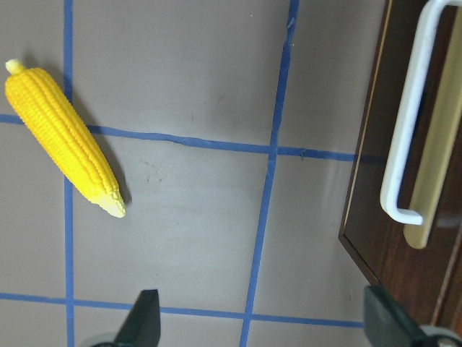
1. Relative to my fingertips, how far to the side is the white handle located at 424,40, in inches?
right: 4.7in
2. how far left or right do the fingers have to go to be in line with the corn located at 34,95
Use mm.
left: 213mm
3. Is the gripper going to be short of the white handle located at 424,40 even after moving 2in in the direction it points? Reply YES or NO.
YES
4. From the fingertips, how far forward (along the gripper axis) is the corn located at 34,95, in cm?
18.7cm
